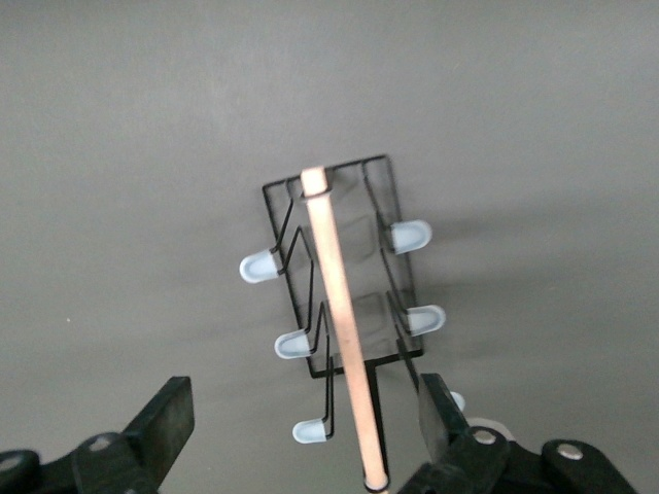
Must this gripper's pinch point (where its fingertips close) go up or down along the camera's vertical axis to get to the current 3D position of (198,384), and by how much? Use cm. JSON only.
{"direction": "down", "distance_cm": 9.7}

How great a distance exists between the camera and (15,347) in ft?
1.54

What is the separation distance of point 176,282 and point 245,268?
208 mm

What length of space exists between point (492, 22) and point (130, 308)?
483 millimetres

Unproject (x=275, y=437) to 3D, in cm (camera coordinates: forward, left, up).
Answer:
(49.2, 7.1, -23.1)

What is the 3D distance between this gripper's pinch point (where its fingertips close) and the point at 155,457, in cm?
6.2

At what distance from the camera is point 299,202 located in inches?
16.58

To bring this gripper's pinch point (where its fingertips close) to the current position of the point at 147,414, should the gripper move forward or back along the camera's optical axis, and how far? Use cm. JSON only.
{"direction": "back", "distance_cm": 4.3}

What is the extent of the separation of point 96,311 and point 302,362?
0.24 meters

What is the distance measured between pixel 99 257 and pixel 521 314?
475 millimetres

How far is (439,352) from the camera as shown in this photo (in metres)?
0.46

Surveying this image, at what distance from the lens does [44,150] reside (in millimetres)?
413

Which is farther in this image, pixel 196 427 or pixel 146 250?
pixel 196 427

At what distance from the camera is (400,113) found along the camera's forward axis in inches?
15.63

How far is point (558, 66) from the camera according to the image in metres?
0.38

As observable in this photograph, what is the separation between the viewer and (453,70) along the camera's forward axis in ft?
1.27

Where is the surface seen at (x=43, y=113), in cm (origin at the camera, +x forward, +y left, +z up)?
(40.4, 29.5, 14.1)

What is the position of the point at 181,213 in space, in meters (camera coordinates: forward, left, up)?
(0.426, 0.162, 0.041)

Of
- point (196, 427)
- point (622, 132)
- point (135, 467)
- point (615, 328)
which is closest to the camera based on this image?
point (135, 467)

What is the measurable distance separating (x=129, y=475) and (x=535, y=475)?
0.317 feet

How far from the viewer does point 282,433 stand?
0.49 meters

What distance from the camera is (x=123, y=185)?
0.42 meters

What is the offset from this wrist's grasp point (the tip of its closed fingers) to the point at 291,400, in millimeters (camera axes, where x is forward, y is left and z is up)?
(315, 39, -118)

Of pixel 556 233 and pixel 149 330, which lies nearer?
pixel 556 233

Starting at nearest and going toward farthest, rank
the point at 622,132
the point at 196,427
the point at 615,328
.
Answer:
the point at 622,132 → the point at 615,328 → the point at 196,427

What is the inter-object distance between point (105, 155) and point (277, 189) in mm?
182
